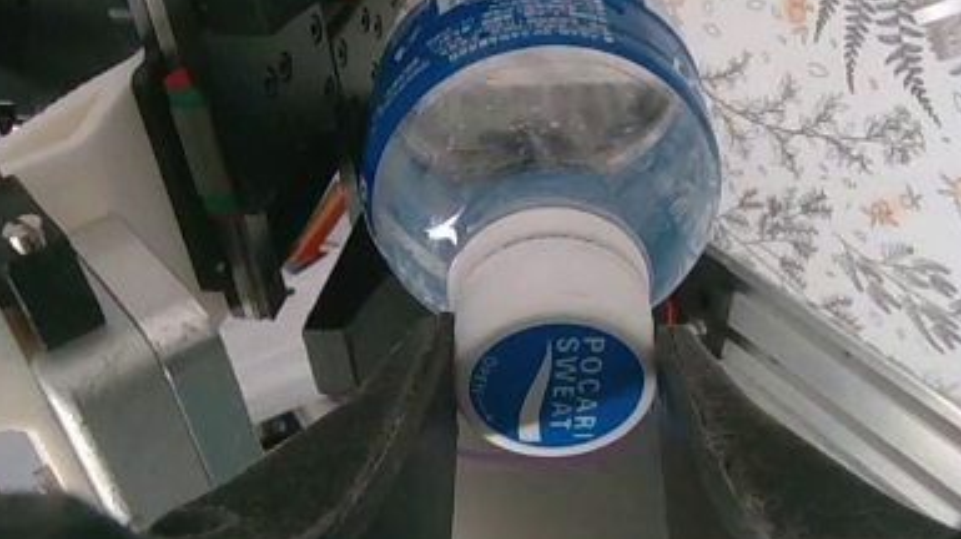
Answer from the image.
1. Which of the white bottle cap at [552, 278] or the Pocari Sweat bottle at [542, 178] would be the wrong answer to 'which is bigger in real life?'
the white bottle cap
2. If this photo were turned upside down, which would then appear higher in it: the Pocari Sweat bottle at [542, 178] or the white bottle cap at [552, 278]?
the white bottle cap
